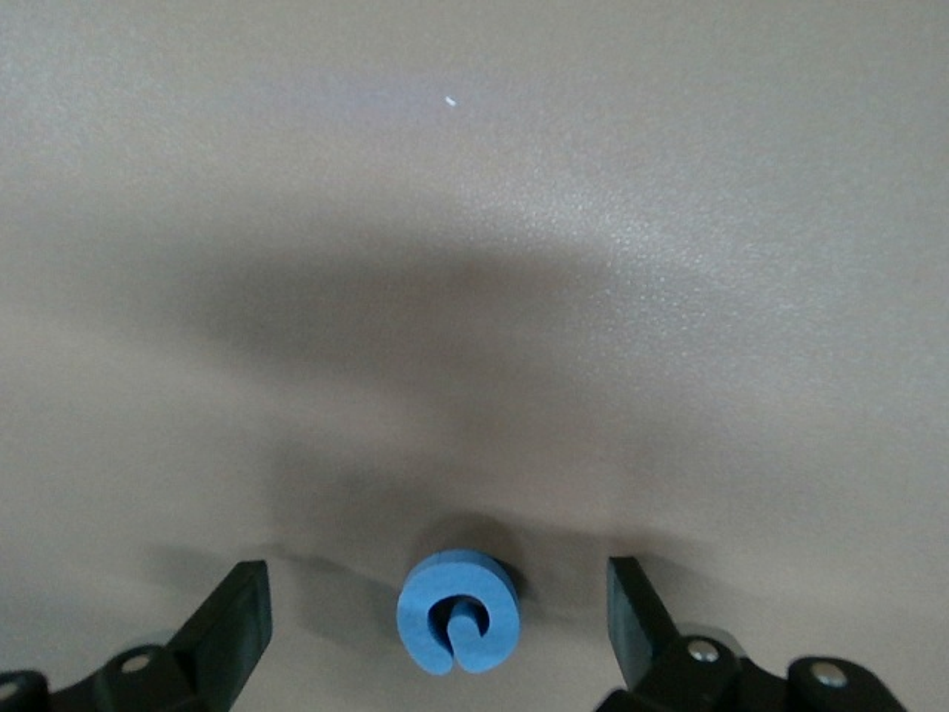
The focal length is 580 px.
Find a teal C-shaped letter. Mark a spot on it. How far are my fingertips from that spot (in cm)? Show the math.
Where the fingertips would meet: pixel (440, 567), depth ≈ 16.4 cm
Teal C-shaped letter: pixel (460, 611), depth ≈ 13.9 cm
Forward = object depth - fingertip depth = 13.9 - 16.4 = -2.5 cm
Right of the fingertips ≈ 0.6 cm
Down from the fingertips ≈ 0.2 cm
Distance = √(forward² + right² + down²) = √((-2.5)² + 0.6² + 0.2²) = 2.6 cm
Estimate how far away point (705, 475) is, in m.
0.14
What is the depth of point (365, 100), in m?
0.13
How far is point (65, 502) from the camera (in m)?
0.15
